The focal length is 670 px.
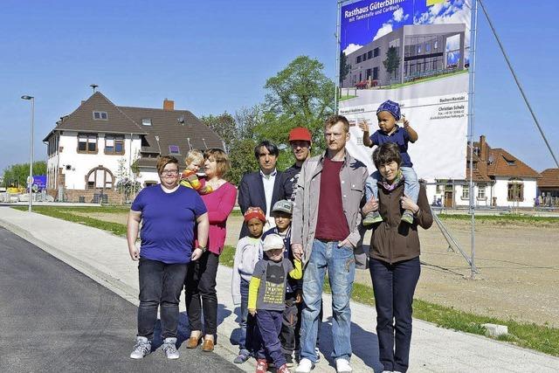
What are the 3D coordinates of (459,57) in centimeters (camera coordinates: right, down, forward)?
(395, -283, 1477)

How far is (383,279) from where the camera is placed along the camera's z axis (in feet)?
18.8

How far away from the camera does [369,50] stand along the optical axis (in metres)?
17.2

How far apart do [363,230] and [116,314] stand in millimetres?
4187

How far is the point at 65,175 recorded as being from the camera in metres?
67.1

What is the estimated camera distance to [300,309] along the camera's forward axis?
6.43 metres

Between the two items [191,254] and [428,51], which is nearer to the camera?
[191,254]

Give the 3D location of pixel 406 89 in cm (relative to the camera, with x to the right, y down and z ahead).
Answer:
(303, -231, 1609)

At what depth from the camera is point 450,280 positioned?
14211mm

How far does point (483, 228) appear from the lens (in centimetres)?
3753

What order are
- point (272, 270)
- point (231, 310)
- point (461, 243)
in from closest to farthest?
1. point (272, 270)
2. point (231, 310)
3. point (461, 243)

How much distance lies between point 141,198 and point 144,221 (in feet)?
0.73

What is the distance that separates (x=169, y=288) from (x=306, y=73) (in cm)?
5268

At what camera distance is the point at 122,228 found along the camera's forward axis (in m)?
25.4

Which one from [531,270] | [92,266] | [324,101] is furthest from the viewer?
[324,101]

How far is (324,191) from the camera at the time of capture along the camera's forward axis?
5.98 meters

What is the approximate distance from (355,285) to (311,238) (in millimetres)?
6593

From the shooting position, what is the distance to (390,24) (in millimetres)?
16438

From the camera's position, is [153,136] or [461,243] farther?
[153,136]

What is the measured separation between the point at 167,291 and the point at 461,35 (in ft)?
34.6

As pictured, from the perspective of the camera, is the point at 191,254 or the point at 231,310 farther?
the point at 231,310

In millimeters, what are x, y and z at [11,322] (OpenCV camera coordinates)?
(-3153, 1605, 7949)

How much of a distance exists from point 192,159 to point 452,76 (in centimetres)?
940
